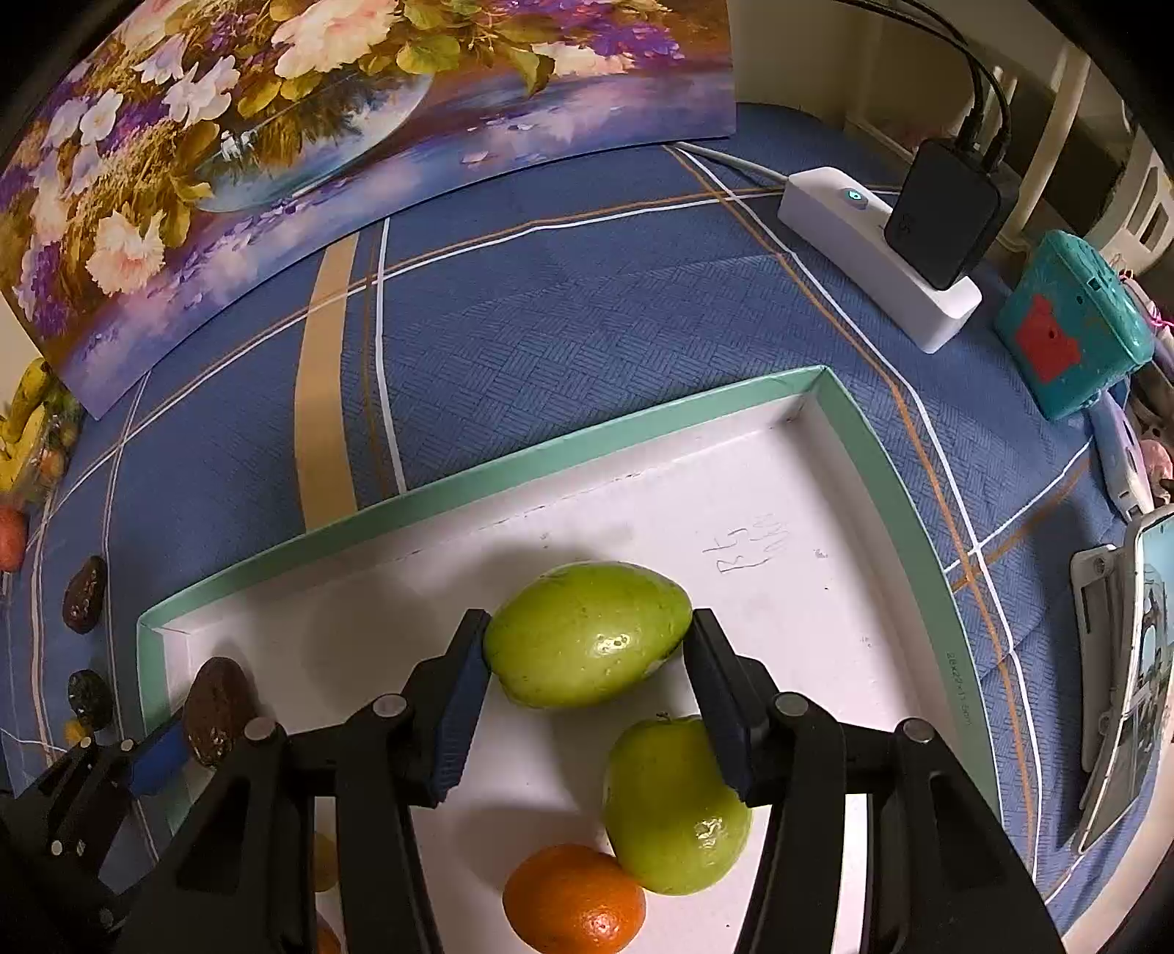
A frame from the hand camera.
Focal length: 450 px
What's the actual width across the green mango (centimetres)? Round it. Around 3 centimeters.
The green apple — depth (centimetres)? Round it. Around 8 centimeters.
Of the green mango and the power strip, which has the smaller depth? The green mango.
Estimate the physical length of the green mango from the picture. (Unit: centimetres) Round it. Around 5 centimeters.
